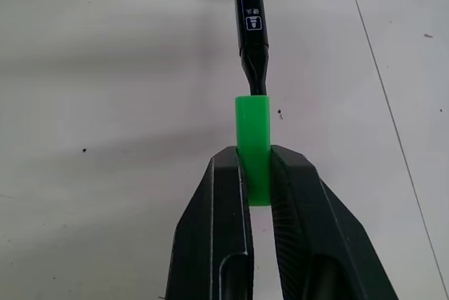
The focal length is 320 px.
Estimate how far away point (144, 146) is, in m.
0.157
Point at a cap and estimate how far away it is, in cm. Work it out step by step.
Location: (253, 149)
Opposite edges: (252, 96), (256, 205)
Size in pixels = sqrt((256 - 252)^2 + (205 - 96)^2) = 109 px
Actual size: about 3.3 cm
Depth = focal length * actual size / size in pixels = 320 * 3.3 / 109 = 9.7 cm
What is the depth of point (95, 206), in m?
0.144
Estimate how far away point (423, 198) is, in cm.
21.6
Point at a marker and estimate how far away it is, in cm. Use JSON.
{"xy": [248, 12], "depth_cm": 12.1}
